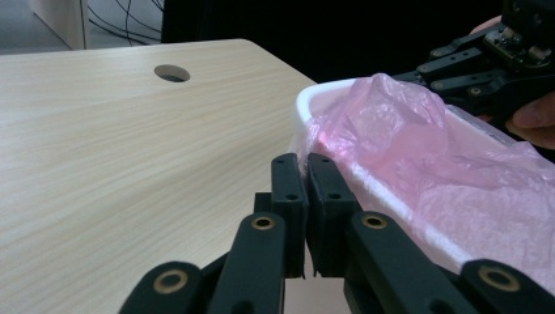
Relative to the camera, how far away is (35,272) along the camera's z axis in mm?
178

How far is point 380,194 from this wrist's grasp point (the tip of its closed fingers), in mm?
36

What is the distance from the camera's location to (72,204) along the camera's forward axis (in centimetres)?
21.8

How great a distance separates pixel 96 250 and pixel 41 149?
0.377 ft

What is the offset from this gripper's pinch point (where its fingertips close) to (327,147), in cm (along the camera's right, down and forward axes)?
(1.5, -1.2, 2.4)

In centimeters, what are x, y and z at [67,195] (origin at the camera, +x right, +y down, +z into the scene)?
(-16.6, 3.0, 22.2)

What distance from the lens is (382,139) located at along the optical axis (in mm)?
165

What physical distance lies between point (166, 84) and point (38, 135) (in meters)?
0.166

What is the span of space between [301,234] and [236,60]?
489 mm

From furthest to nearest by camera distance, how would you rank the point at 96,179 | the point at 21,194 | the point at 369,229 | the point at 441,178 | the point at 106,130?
the point at 106,130
the point at 96,179
the point at 21,194
the point at 441,178
the point at 369,229

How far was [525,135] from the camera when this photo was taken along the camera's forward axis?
20.7 cm

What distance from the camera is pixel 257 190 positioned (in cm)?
29.5

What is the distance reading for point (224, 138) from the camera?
1.120 ft

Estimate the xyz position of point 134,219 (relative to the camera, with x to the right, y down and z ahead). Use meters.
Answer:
(-0.115, 0.050, 0.226)

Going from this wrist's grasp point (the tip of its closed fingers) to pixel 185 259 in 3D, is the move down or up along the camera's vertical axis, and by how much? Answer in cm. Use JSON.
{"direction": "down", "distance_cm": 7.1}

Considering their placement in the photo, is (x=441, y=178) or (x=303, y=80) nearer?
(x=441, y=178)

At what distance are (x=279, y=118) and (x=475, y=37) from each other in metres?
0.251

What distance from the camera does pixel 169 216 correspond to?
23.9 centimetres

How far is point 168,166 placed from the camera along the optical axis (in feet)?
0.914

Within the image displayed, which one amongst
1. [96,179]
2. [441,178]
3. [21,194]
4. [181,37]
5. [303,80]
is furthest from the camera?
[181,37]

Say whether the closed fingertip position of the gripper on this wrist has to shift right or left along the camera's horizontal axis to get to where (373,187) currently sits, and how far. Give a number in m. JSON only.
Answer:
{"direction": "right", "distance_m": 0.032}

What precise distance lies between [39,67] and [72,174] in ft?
0.588

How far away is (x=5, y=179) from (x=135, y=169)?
8.9cm

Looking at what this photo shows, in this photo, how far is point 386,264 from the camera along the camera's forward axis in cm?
5.8

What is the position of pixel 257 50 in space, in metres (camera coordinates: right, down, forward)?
(-0.043, -0.223, 0.592)

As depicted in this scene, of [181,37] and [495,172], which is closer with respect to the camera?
[495,172]

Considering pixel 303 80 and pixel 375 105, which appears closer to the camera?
pixel 375 105
